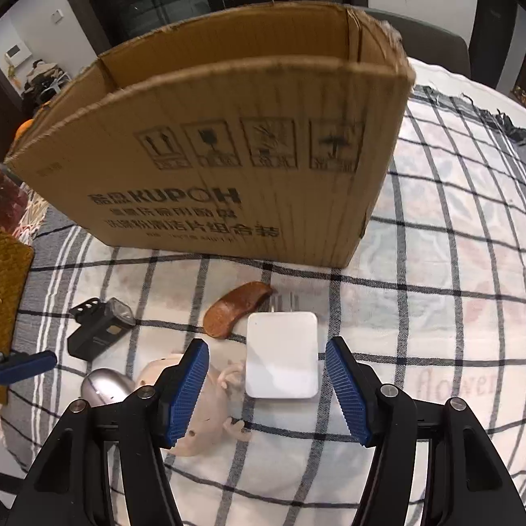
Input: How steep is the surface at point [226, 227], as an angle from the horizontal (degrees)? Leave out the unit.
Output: 88
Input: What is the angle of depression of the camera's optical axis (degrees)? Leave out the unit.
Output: 65
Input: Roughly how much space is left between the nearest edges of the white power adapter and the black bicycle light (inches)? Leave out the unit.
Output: 3.9
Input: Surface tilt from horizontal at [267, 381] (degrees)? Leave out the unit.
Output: 2
